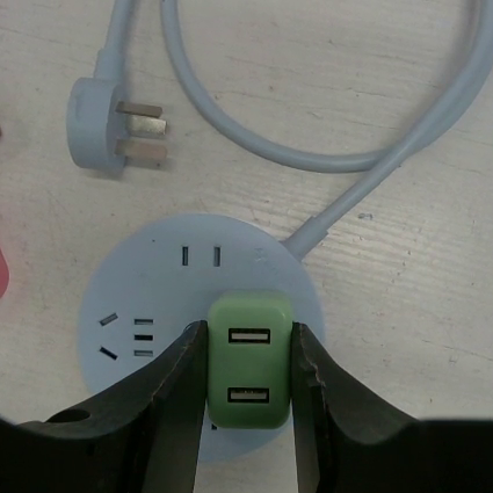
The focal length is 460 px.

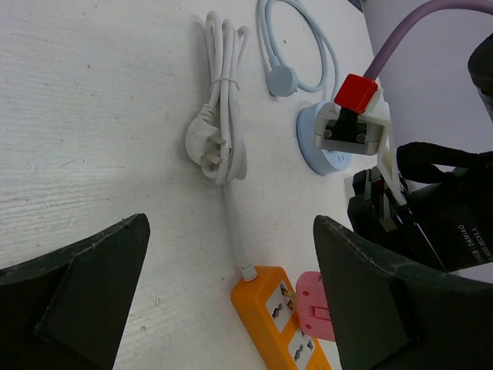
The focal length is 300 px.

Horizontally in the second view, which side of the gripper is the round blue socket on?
Right
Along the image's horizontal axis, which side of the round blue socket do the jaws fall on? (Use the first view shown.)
Right
